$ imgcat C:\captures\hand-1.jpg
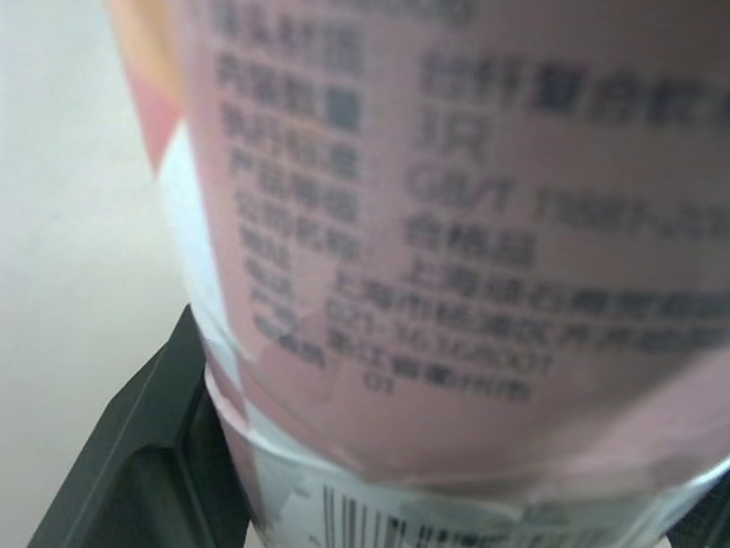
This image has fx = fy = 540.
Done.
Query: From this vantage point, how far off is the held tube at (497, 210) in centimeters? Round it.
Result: around 4 cm
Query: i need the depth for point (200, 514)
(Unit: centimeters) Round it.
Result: around 6 cm
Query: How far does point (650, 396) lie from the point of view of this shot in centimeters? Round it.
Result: around 5 cm
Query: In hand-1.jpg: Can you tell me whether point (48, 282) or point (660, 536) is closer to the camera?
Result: point (660, 536)
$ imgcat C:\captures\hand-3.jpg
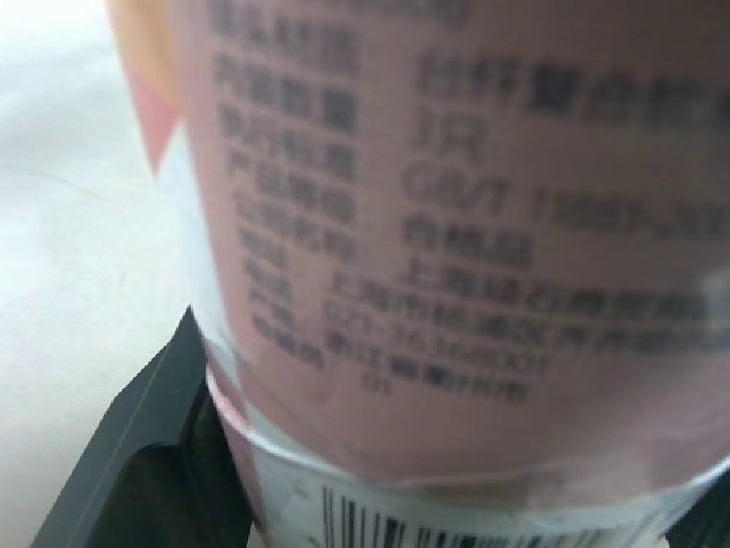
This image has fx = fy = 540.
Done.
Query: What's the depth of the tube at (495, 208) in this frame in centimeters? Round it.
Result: around 4 cm
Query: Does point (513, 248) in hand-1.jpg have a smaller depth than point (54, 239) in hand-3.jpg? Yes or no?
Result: yes
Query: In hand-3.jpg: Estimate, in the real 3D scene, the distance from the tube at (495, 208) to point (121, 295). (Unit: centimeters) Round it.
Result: around 10 cm
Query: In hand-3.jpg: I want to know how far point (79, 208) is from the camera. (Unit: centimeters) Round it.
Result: around 14 cm
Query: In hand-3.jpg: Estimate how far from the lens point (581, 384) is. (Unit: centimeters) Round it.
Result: around 5 cm
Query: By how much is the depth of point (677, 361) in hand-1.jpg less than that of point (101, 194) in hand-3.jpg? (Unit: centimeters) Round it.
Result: 9 cm
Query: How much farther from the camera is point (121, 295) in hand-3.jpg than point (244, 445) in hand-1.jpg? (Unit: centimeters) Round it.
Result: 6 cm
